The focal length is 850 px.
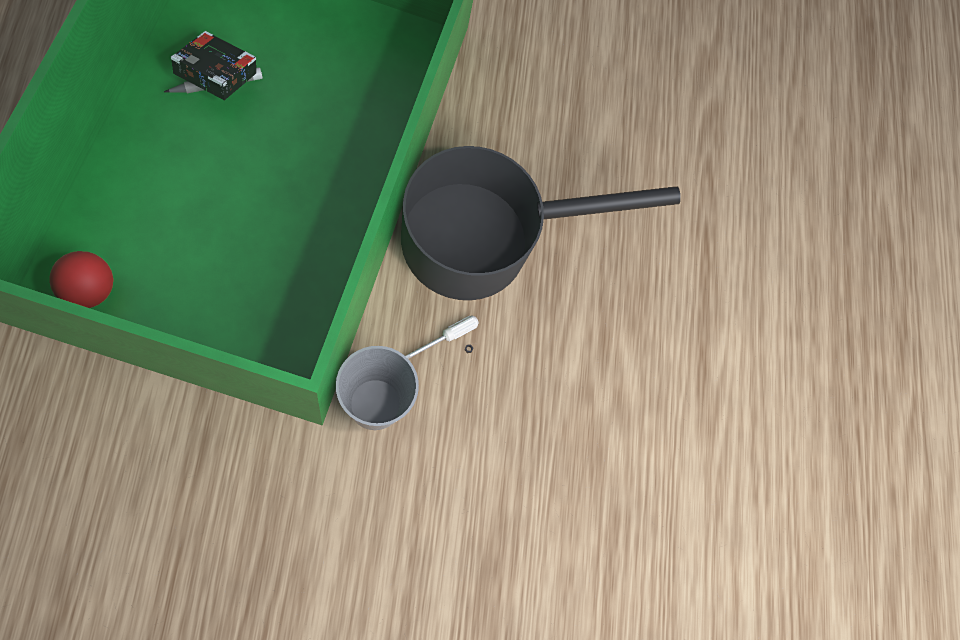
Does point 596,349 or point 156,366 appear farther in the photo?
point 596,349

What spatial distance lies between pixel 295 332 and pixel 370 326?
0.091 metres

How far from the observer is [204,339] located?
1.016 m

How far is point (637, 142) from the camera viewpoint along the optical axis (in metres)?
1.191

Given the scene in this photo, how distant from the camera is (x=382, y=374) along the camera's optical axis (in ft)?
3.318

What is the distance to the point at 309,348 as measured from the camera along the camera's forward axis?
1.031m

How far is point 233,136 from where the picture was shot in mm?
1103

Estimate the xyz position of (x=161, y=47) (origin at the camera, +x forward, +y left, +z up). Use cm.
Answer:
(112.9, 42.2, 36.1)

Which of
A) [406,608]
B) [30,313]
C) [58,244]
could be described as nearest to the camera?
[30,313]

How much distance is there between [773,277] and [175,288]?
77.6 centimetres

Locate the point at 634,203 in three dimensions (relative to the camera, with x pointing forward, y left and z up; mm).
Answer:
(1032, -187, 141)

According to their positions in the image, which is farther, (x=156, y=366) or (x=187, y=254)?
(x=187, y=254)

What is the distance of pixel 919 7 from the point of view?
52.83 inches

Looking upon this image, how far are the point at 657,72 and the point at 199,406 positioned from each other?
0.780 m

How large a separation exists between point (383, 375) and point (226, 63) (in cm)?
44.6

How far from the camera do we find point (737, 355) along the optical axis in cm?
111.2

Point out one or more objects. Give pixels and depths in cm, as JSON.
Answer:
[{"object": "pot", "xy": [487, 219], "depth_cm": 111.7}, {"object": "box", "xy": [214, 65], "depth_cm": 107.3}]

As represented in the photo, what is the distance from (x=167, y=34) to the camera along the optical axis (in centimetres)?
113.6
